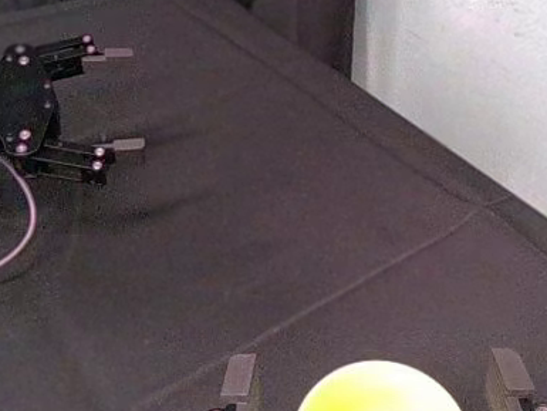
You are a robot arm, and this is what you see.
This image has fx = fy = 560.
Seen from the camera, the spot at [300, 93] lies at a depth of 577mm.
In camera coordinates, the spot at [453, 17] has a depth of 788mm.
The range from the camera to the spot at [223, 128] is 533mm.
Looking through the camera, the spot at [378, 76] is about 999mm away.
